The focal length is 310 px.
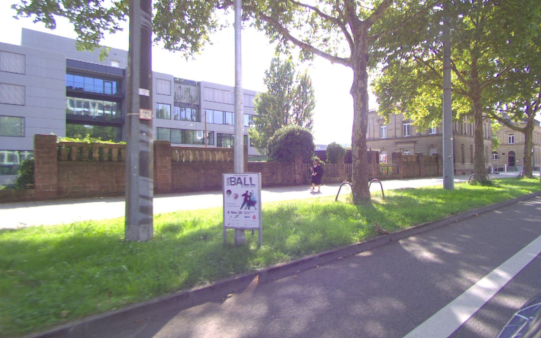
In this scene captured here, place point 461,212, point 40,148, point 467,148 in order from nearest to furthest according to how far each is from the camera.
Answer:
point 461,212
point 40,148
point 467,148

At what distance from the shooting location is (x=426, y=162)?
34167 millimetres

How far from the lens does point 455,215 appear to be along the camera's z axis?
8118 millimetres

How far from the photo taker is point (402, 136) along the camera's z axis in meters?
44.9

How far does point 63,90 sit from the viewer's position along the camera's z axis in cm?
4140

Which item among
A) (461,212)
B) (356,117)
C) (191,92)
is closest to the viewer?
(461,212)

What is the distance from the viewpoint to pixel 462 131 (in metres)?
41.5

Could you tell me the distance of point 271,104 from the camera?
37579 mm

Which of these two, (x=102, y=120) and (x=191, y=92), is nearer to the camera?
(x=102, y=120)

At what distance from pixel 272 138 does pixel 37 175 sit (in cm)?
1370

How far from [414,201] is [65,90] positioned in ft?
159

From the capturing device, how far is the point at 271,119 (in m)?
35.6

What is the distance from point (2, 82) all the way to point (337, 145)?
133ft

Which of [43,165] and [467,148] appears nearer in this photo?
[43,165]

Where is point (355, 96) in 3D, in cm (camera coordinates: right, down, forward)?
(304, -249, 1117)

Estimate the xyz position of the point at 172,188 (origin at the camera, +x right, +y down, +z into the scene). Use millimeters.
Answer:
(-4858, 938, 15612)

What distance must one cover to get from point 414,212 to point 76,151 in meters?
13.0

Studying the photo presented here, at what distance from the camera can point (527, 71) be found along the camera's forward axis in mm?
22272

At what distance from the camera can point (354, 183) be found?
11298 millimetres

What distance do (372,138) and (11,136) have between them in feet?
159

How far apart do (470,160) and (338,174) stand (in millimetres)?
28862

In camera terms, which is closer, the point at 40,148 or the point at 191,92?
the point at 40,148

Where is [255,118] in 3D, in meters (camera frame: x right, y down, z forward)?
(-1.80, -6.14, 38.98)
